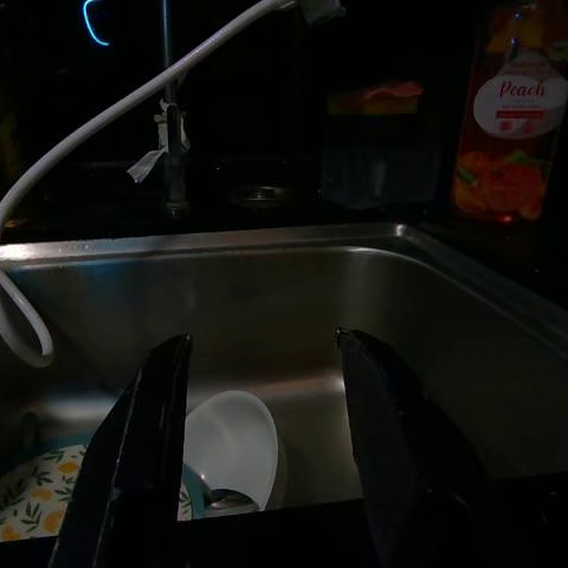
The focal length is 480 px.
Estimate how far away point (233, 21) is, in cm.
41.8
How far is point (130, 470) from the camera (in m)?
0.069
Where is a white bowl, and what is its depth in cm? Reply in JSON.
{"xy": [230, 437], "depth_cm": 49.4}
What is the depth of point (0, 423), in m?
0.544
